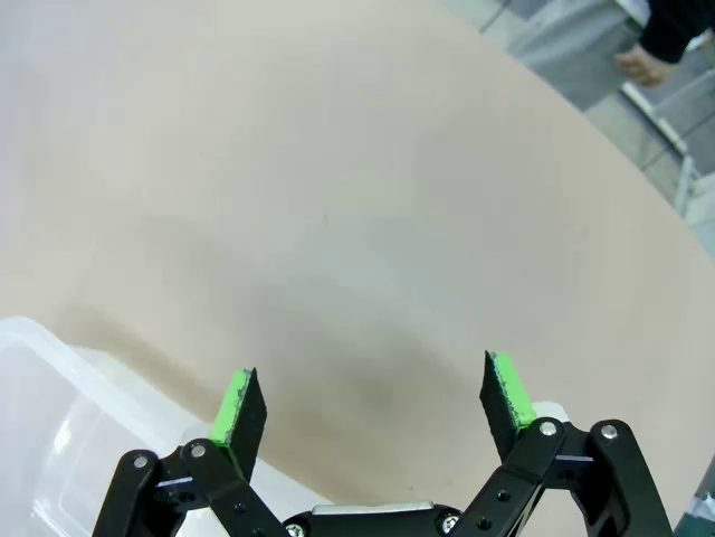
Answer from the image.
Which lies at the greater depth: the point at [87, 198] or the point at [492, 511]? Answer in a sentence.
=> Seen from the camera, of the point at [87, 198] and the point at [492, 511] the further one is the point at [87, 198].
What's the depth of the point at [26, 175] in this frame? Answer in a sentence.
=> The point at [26, 175] appears at a camera distance of 21.8 centimetres.
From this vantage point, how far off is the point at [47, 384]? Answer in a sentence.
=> Relative to the camera, the point at [47, 384] sits at a depth of 20.8 centimetres.
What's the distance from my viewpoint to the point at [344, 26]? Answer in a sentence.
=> The camera sees the point at [344, 26] at a depth of 25.8 centimetres.
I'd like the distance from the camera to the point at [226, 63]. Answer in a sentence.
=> Judging by eye, the point at [226, 63] is 24.5 centimetres from the camera.
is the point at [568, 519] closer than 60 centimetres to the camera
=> yes
